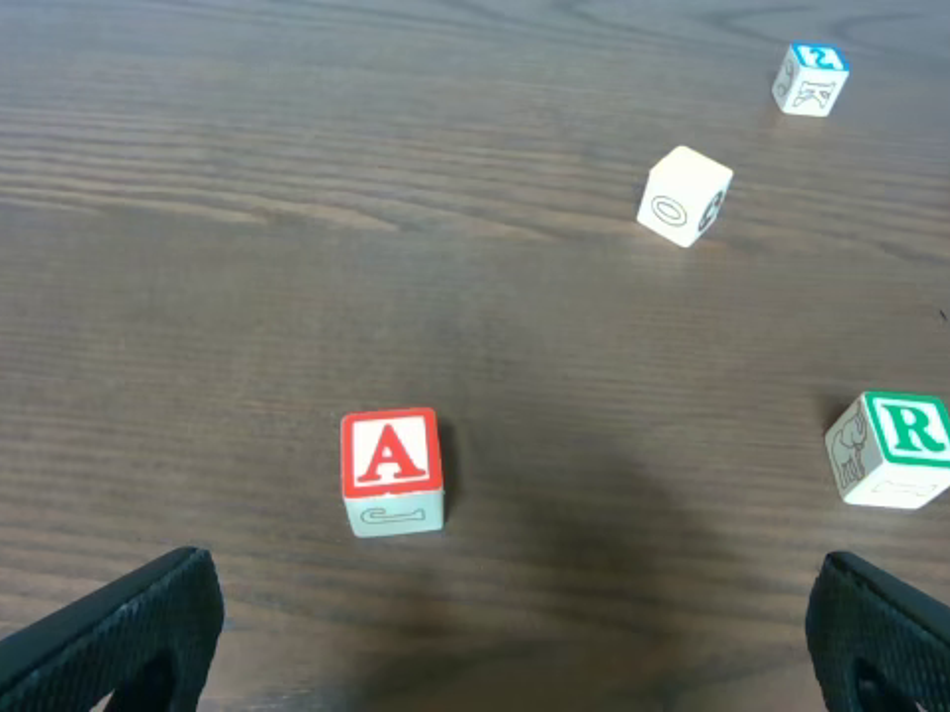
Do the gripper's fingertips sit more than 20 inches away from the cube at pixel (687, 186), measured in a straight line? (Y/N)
N
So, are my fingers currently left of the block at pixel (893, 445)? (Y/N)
Y
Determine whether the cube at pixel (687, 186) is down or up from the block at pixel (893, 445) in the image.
Up
